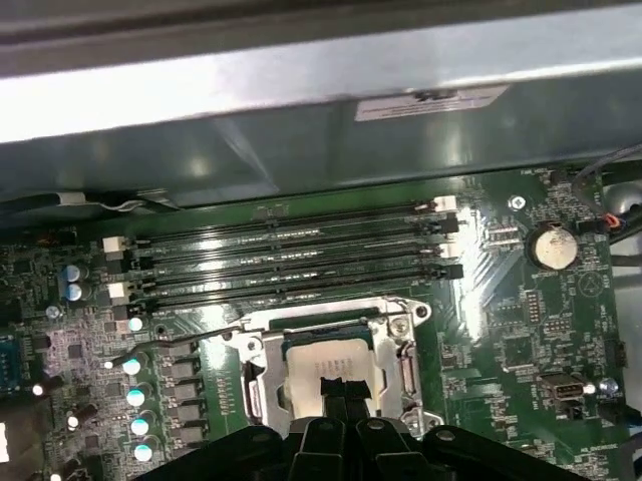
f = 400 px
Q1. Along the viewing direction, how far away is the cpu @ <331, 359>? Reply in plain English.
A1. The distance between the lens and the cpu @ <331, 359> is 0.186 meters.

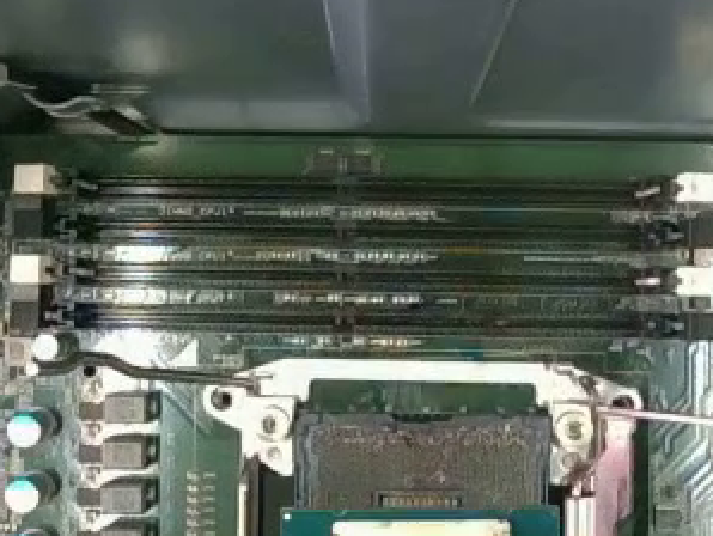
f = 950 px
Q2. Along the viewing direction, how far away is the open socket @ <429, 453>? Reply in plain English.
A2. The distance between the lens and the open socket @ <429, 453> is 0.222 meters.

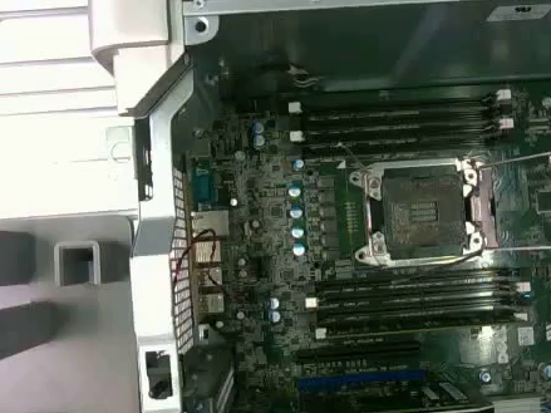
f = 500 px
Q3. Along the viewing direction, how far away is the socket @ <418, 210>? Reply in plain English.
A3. The distance between the lens and the socket @ <418, 210> is 0.353 meters.

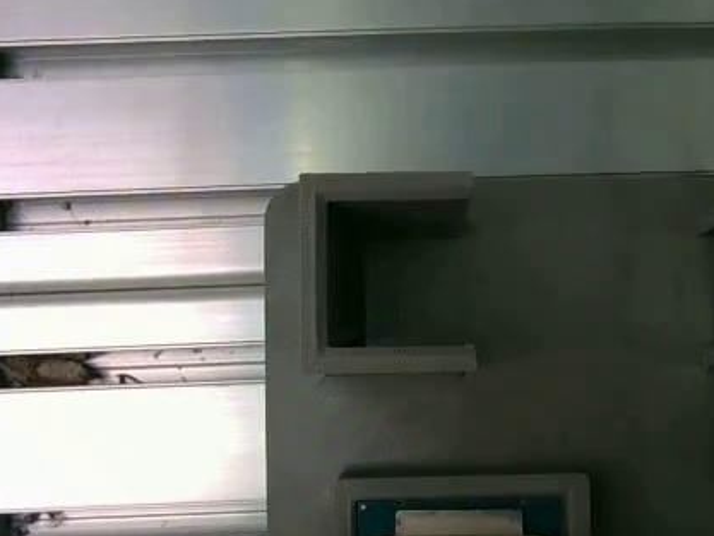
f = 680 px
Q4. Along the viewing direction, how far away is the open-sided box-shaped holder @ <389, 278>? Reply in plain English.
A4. The distance between the lens and the open-sided box-shaped holder @ <389, 278> is 0.167 meters.

